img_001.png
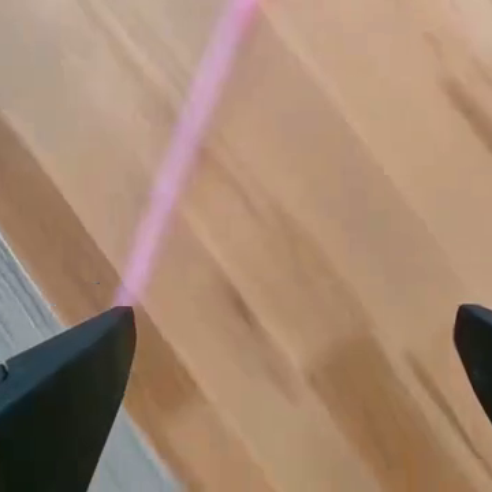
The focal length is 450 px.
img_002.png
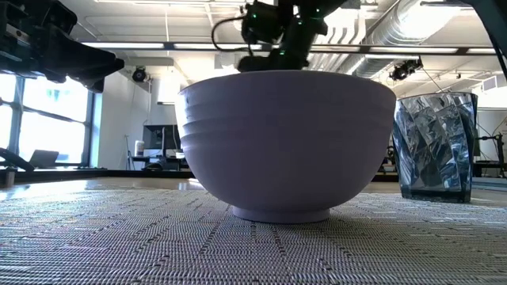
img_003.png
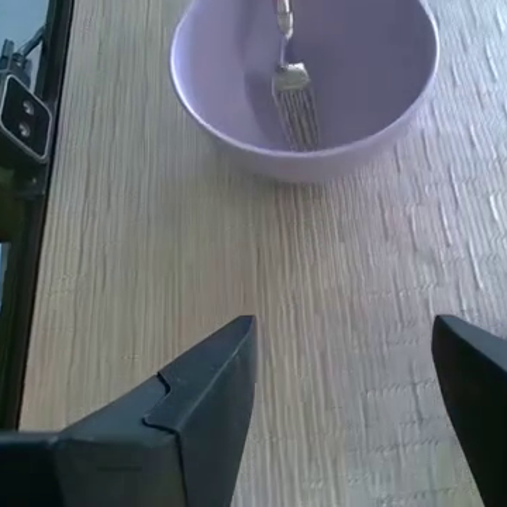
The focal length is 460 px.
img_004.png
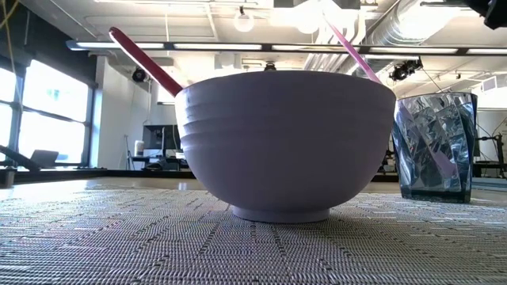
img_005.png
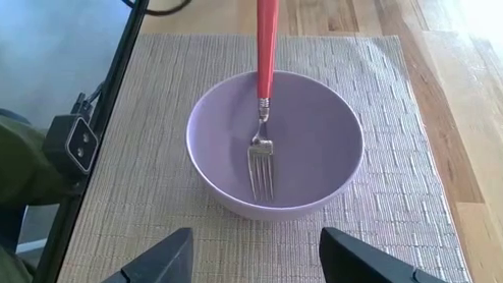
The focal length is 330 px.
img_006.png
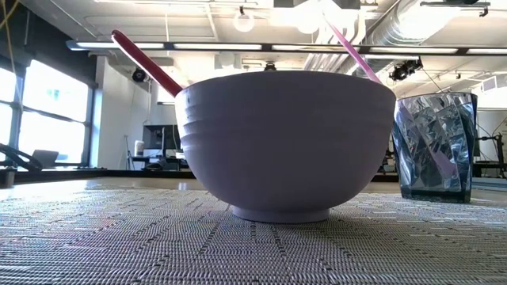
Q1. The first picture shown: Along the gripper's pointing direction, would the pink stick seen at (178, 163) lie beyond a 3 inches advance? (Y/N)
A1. Y

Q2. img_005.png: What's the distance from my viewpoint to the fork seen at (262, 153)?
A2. By my estimate, the fork seen at (262, 153) is 12 inches from the camera.

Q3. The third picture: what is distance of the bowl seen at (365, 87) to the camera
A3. Relative to the camera, the bowl seen at (365, 87) sits at a depth of 12 inches.

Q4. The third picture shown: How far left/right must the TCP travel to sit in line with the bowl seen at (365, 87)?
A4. The TCP must translate sideways to align with the bowl seen at (365, 87), by 1 inch to the right.

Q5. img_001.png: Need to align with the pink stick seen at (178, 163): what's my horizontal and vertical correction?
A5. For the TCP to aim directly at the pink stick seen at (178, 163), the required in-plane correction is 2 inches to the left and 1 inch up.

